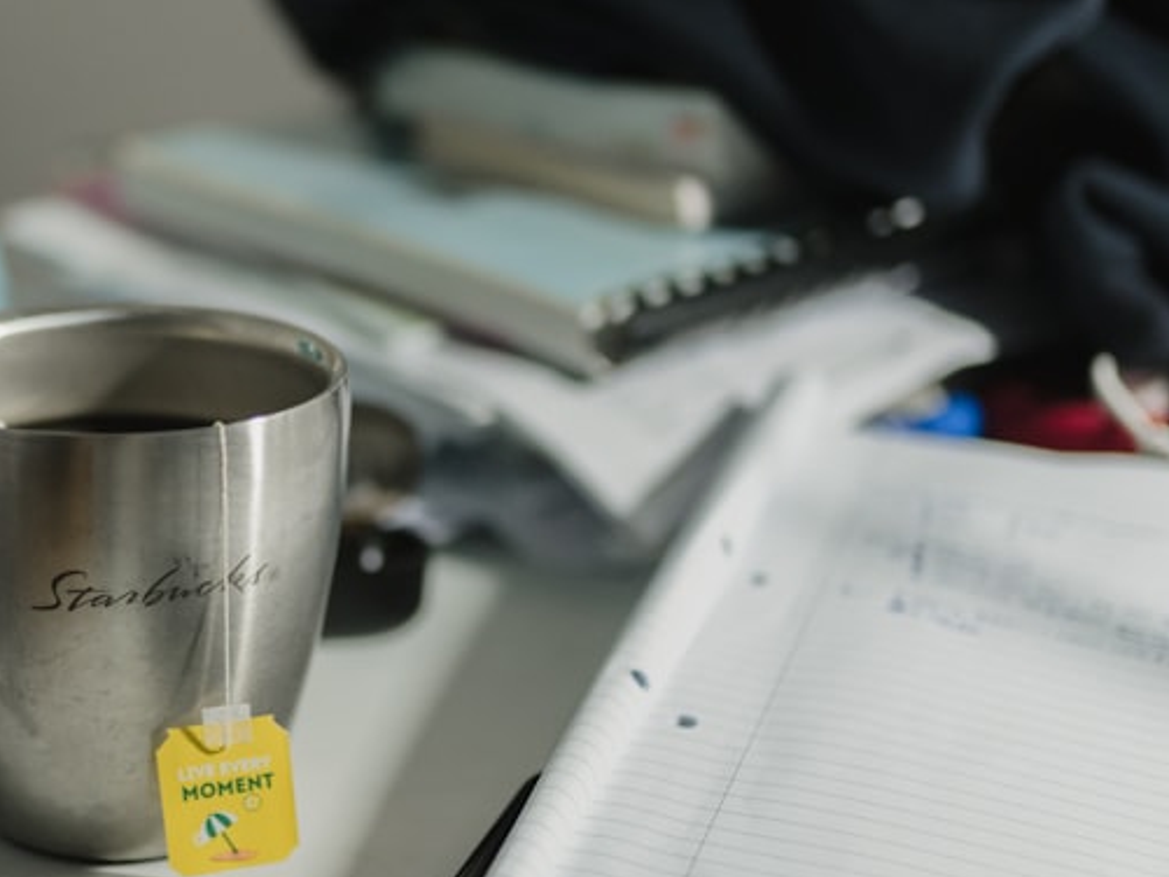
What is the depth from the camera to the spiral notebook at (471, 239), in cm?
67.7
